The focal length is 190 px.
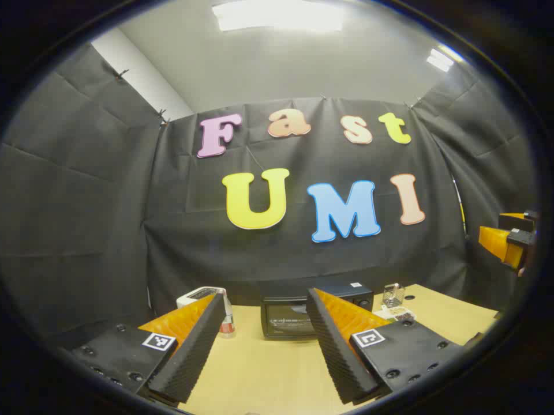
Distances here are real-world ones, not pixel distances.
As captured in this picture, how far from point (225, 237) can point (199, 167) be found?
1.630 ft

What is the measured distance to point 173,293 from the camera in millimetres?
848

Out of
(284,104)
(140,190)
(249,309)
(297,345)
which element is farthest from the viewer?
(284,104)

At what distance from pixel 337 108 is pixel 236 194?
927mm

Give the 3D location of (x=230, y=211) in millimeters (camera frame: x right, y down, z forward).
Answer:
(-236, 25, 919)

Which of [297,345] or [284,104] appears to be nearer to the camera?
[297,345]

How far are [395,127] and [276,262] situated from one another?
1.261 metres

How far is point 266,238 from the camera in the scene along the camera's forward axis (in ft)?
2.916

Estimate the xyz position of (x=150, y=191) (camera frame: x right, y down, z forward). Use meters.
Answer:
(-0.794, -0.126, 0.970)

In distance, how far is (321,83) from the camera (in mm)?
1907

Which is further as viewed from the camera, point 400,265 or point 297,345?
point 400,265

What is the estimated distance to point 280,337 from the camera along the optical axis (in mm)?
490

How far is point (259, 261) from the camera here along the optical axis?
2.849 feet

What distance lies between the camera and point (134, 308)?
0.614 meters

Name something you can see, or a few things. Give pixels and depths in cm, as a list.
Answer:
- oven (295, 317): 49.6 cm

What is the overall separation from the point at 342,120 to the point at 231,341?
55.35 inches

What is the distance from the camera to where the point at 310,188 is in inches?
36.40

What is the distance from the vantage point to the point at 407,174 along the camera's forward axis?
897 mm
